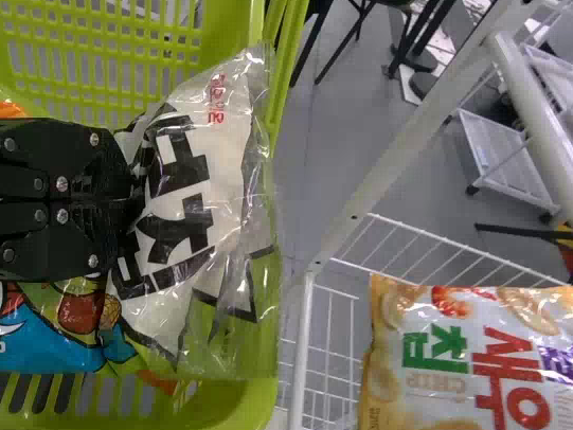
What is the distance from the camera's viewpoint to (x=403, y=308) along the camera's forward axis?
380mm

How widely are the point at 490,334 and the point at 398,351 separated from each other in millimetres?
75

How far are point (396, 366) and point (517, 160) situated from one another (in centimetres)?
195.0

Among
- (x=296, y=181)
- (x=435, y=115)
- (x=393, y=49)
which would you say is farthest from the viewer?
(x=393, y=49)

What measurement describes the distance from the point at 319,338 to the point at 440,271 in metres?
0.561

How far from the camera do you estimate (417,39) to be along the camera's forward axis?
2.467 m

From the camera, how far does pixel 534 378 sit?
0.321m

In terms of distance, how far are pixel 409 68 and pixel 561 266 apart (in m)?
1.316

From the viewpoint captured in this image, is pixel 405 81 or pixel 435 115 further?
pixel 405 81

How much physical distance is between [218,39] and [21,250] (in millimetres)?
278

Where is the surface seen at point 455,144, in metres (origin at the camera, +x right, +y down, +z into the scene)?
(0.823, -0.345, 2.038)

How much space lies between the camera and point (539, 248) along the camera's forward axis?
1752 mm

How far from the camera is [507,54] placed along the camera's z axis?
0.211m

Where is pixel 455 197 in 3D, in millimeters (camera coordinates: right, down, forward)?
(711, -75, 1772)

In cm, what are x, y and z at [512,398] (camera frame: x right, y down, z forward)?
(16.6, 13.5, 31.5)

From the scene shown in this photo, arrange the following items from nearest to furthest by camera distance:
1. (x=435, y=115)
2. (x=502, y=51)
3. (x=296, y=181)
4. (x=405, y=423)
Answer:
(x=502, y=51)
(x=435, y=115)
(x=405, y=423)
(x=296, y=181)

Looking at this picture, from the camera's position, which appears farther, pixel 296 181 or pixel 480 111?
pixel 480 111

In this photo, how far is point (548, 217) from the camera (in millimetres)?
1899

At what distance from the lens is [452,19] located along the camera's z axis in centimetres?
320.4

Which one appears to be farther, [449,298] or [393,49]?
[393,49]

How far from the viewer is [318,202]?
148.6cm

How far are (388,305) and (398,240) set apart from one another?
116.7 centimetres

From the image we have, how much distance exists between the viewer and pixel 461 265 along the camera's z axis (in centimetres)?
152.7
